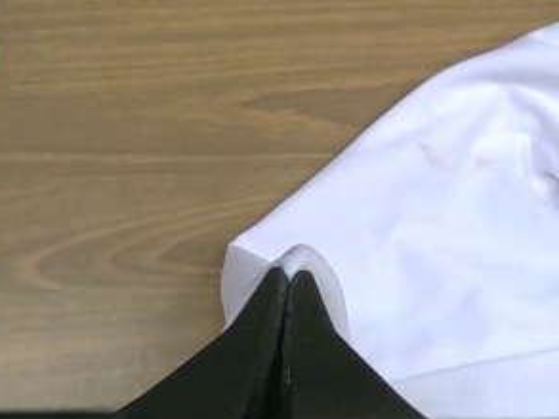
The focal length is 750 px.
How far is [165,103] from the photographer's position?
381 millimetres

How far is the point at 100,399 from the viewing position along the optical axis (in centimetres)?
34.1

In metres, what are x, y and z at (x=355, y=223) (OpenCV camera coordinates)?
(0.038, 0.007, 0.369)

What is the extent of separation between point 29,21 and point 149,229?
0.123 metres

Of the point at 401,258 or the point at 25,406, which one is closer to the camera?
the point at 25,406

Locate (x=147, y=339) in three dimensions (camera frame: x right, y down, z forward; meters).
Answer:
(-0.060, 0.060, 0.351)

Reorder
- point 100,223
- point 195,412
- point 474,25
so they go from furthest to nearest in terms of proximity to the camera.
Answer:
1. point 474,25
2. point 100,223
3. point 195,412

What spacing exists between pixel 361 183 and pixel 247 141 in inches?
2.45

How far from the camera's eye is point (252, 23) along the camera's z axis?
1.313 ft

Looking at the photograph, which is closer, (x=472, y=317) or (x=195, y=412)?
(x=195, y=412)

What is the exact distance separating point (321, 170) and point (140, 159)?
9.1cm

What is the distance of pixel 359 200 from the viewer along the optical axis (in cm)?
37.1

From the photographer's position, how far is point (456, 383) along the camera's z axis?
354 mm

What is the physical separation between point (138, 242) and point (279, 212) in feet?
0.226

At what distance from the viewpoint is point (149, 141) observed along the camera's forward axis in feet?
1.229

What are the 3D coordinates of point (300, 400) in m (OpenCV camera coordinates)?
(0.002, 0.021, 0.082)

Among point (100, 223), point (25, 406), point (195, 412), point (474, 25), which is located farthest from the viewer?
point (474, 25)

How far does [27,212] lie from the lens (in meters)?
0.356

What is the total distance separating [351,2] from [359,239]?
138mm

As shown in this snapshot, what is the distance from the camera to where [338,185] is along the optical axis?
37.1cm

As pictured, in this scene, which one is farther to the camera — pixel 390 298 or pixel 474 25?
pixel 474 25

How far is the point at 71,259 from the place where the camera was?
354mm
